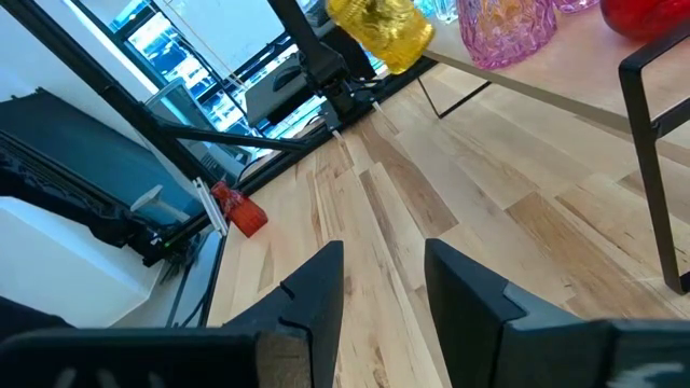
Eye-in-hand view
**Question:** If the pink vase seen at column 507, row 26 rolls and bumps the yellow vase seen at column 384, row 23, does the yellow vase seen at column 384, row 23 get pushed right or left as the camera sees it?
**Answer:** Left

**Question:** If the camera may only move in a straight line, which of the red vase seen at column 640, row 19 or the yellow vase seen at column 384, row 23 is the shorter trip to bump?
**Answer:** The red vase

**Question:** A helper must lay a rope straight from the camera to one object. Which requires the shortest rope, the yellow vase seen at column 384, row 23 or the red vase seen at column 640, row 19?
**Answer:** The red vase

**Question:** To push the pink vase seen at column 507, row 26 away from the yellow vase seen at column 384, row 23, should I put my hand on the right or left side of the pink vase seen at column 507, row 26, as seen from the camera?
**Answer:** Left

